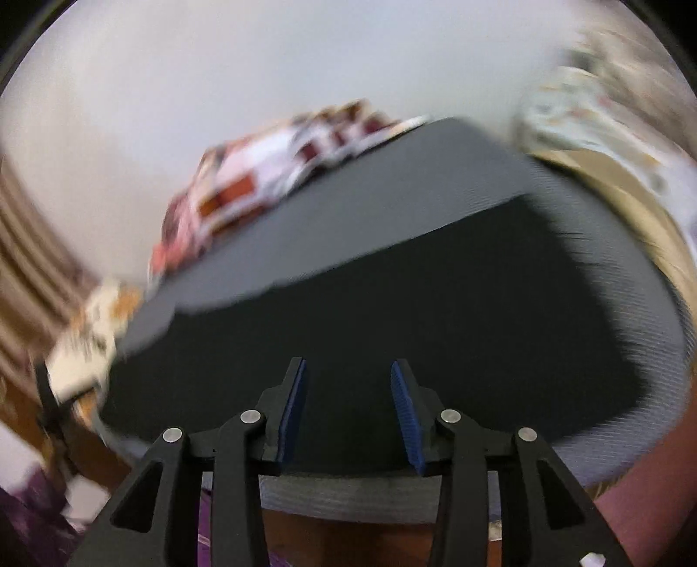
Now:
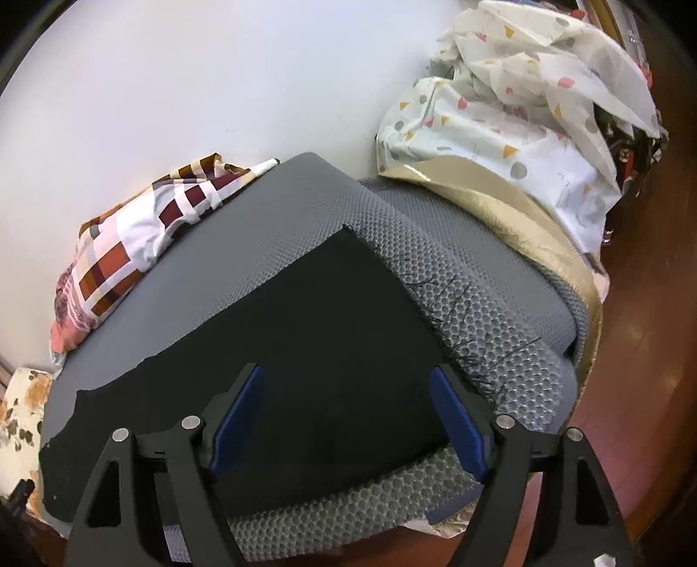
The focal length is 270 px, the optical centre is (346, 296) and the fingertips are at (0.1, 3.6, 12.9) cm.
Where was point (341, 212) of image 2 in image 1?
[508, 180]
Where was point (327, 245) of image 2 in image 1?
[497, 209]
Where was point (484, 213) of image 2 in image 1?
[631, 217]
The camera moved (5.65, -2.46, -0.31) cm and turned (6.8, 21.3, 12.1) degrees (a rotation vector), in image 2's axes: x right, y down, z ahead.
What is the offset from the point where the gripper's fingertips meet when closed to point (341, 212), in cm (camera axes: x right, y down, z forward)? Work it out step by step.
In image 1: (508, 180)
Lens distortion: too large to triangulate
Estimated depth ≈ 28.5 cm
Right of the camera ≈ -0.6 cm
Down from the camera ≈ -9.1 cm
From the fingertips = (right, down, depth) − fingertips = (-0.6, -9.1, 28.5) − (0.1, 3.6, 12.9) = (-0.7, -12.7, 15.6) cm
Is that point where the fingertips would close? no
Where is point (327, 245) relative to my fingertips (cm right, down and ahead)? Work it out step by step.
In image 1: (497, 209)
Lens distortion: too large to triangulate
Estimated depth ≈ 23.9 cm
Right of the camera = (x − centre x) × depth / focal length = (327 − 346) × 23.9 / 270 = -1.7 cm
Down from the camera = (y − centre y) × depth / focal length = (245 − 296) × 23.9 / 270 = -4.5 cm
From the fingertips = (right, down, depth) − fingertips = (-1.7, -4.5, 23.9) − (0.1, 3.6, 12.9) = (-1.8, -8.1, 11.0) cm
Is that point where the fingertips would close? no
